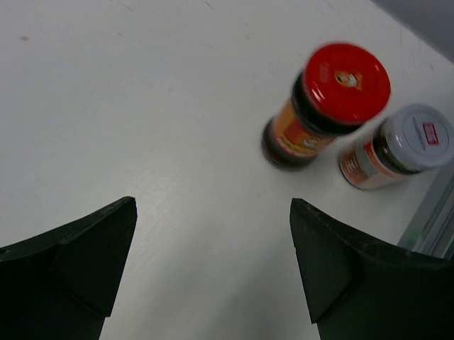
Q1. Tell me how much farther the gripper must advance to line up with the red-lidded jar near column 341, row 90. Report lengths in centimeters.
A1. Approx. 9.0 centimeters.

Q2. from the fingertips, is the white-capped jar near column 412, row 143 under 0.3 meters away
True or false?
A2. True.

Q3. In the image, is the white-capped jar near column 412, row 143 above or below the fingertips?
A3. Above.

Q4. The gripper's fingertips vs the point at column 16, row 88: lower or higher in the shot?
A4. Lower.

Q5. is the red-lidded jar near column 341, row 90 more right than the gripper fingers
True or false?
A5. True.

